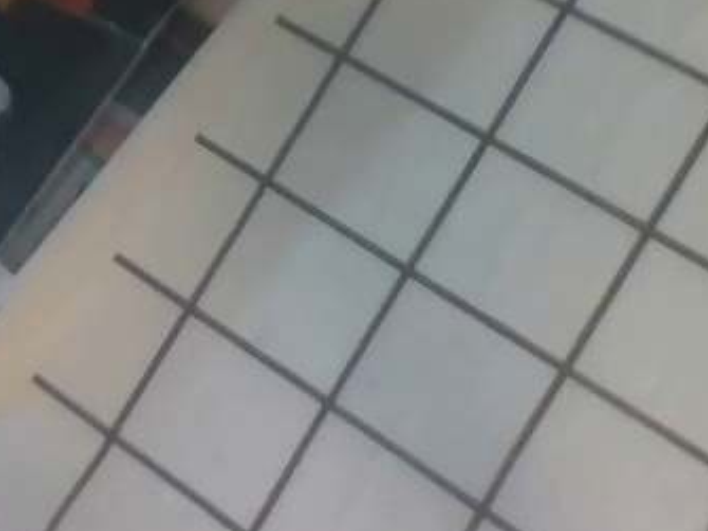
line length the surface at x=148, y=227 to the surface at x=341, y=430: 83 mm
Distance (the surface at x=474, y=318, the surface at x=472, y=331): 3 mm
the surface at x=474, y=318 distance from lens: 333 mm
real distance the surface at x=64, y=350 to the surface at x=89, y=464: 33 mm
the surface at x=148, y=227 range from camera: 372 mm
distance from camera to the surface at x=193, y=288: 365 mm
